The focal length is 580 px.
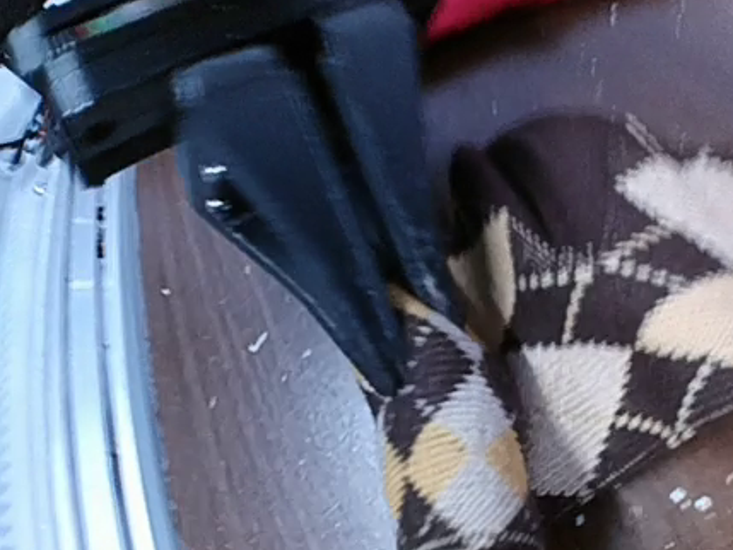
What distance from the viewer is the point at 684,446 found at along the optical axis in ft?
0.363

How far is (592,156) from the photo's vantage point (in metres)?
0.145

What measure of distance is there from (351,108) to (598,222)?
6.5cm

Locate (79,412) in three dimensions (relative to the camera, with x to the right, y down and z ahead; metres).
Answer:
(-0.130, 0.058, 0.235)

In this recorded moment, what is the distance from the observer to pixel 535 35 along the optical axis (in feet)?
0.630

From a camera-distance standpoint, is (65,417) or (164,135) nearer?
(164,135)

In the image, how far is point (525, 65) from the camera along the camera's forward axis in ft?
0.615

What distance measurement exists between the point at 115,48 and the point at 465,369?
0.321ft

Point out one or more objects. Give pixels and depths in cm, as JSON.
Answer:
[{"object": "metal rail", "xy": [72, 516], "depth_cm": 20.8}]

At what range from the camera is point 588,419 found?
117 mm

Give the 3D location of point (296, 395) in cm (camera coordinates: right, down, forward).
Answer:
(-2.2, 3.6, 17.4)

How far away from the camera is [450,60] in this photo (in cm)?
20.8

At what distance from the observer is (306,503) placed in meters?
0.155

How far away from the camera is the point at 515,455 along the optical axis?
10.9 centimetres

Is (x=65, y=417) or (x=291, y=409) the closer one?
(x=291, y=409)

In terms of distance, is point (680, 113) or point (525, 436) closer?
point (525, 436)

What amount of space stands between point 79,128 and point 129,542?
0.152 meters

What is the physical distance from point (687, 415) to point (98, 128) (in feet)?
0.444
